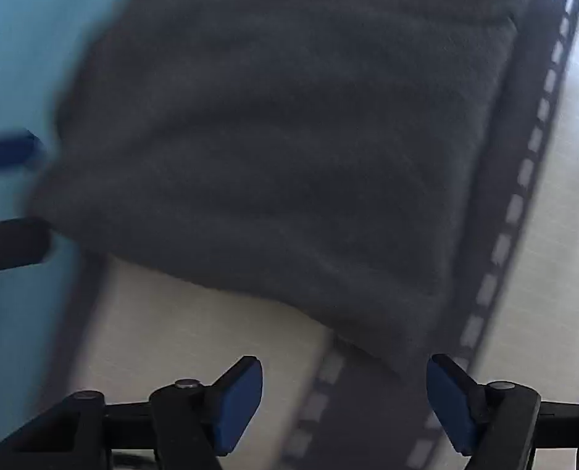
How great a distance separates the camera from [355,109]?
0.186 meters

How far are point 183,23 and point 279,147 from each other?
96 millimetres

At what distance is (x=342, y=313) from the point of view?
17.0 centimetres

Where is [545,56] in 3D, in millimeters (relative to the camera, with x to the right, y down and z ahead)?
(123, -91, 191)

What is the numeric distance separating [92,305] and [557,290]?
211 mm

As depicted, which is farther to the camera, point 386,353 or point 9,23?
point 9,23

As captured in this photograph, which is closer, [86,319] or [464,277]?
[464,277]

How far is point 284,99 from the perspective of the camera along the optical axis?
194 millimetres

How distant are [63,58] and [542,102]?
0.298 m

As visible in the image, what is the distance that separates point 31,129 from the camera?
26.9cm

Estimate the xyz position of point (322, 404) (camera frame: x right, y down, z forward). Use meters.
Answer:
(0.012, 0.067, 0.173)

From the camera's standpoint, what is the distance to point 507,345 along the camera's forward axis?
165 mm

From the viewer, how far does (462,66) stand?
0.182 metres

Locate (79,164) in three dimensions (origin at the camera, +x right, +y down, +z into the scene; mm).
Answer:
(-108, -37, 218)

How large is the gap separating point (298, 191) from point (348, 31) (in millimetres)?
80

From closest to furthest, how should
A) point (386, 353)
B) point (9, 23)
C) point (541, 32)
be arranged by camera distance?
point (386, 353) < point (541, 32) < point (9, 23)

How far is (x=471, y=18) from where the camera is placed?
0.189 meters

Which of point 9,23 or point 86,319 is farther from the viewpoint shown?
point 9,23

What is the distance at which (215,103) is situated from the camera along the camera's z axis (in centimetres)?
20.0

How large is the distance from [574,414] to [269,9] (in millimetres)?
211

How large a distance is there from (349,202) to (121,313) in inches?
4.55

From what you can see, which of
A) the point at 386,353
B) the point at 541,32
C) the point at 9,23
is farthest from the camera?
the point at 9,23

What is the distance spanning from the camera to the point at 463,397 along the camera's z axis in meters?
0.094
